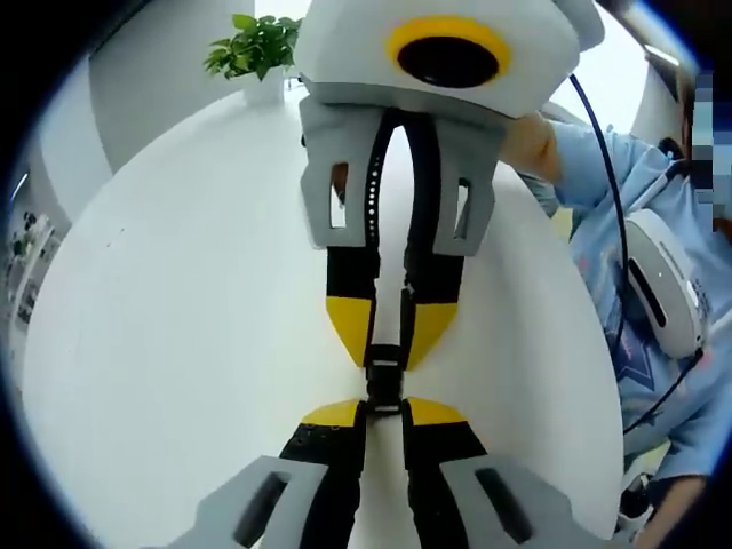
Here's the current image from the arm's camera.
line length the surface at column 209, row 185 to the small black plastic buckle at column 387, row 378: 0.33 meters
larger camera distance the surface at column 374, row 153 or the white table at column 173, row 342: The white table at column 173, row 342
camera range to the small black plastic buckle at column 387, row 378: 0.13 meters
the surface at column 251, row 334 depth (from camera): 0.15 meters
